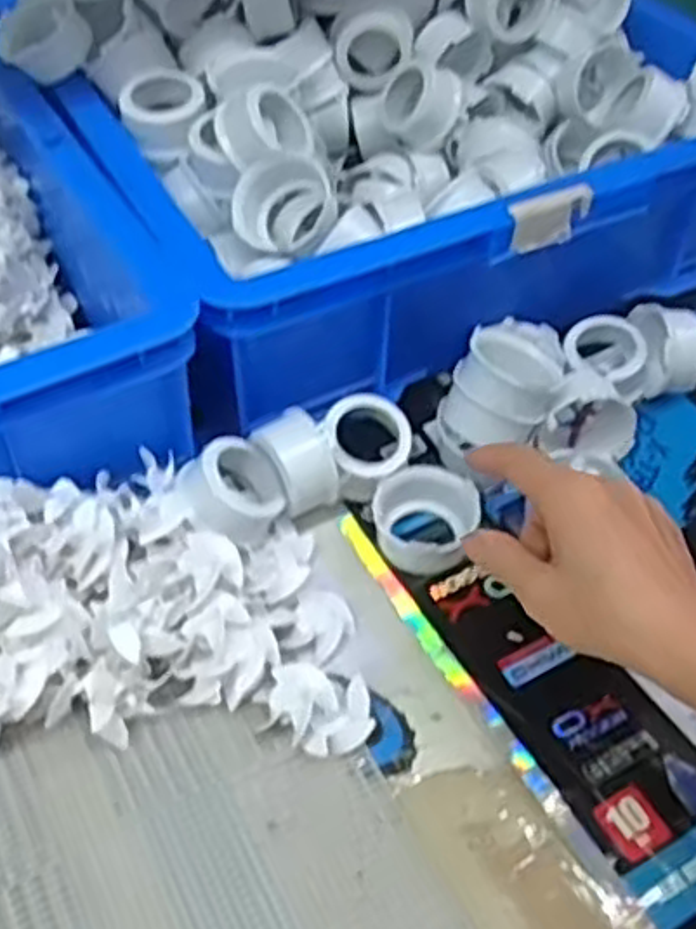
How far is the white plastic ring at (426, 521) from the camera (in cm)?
52.0
